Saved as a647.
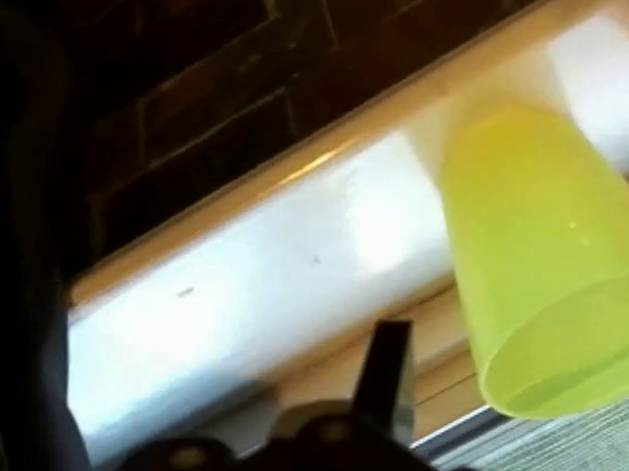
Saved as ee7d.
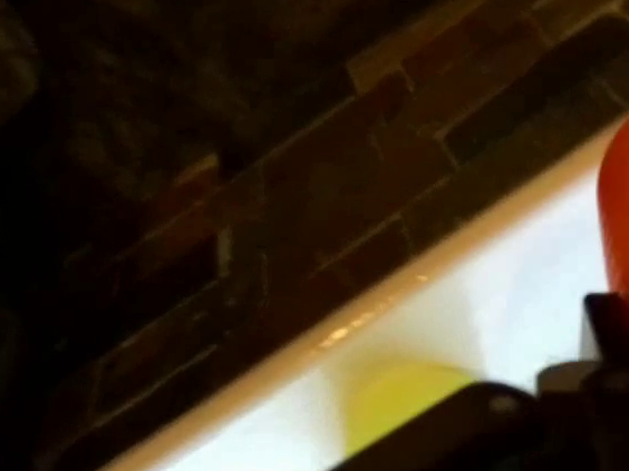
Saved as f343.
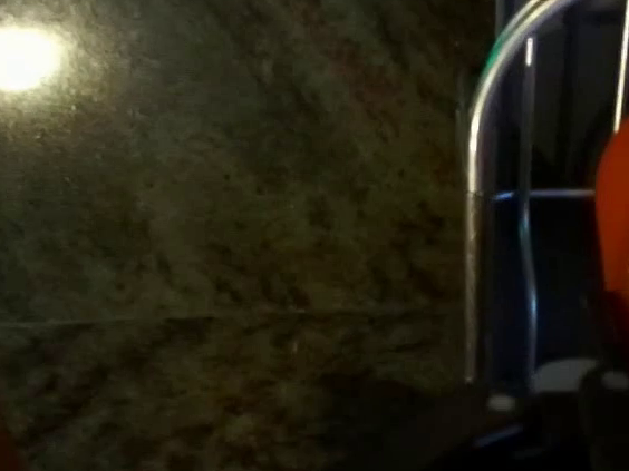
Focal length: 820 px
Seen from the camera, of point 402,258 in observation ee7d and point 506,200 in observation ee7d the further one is point 402,258 in observation ee7d.
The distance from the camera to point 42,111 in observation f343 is 35 cm.
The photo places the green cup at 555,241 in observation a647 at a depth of 23 cm.
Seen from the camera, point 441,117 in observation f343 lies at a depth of 33 cm.
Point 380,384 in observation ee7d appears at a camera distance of 29 cm.
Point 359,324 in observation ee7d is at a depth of 28 cm.
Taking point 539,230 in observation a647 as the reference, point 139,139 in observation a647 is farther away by 15 cm.
